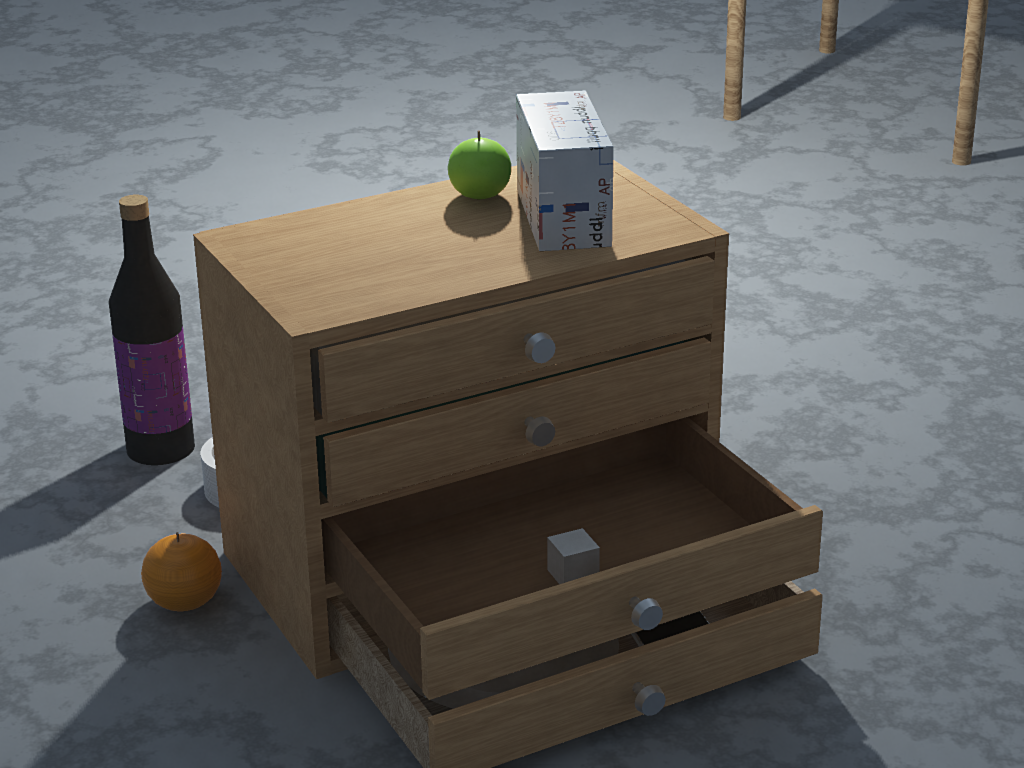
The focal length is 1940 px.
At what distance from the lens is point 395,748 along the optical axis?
170.9 cm

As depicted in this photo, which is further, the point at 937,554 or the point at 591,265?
the point at 937,554

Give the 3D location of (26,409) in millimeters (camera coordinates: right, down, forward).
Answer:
(-566, 30, 2262)

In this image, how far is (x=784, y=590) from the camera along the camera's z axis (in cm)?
180.6

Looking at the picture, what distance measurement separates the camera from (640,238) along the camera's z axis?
1803 mm

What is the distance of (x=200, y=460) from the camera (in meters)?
2.154

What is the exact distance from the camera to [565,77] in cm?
326.3

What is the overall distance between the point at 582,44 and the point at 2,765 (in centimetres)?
203.8

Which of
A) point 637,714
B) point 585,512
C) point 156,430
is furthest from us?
point 156,430

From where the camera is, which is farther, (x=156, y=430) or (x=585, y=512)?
(x=156, y=430)

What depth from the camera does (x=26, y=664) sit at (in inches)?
71.81

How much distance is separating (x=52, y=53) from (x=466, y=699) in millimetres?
2036

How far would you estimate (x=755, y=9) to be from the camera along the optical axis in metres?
3.583

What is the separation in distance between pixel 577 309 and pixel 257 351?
28.9 cm

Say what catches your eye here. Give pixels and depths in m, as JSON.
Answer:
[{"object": "bottle", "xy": [149, 347], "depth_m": 2.077}]

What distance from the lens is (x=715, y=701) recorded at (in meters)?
1.764

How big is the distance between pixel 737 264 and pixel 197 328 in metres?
0.720

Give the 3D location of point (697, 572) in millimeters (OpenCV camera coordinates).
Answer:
(162, 164, 1691)
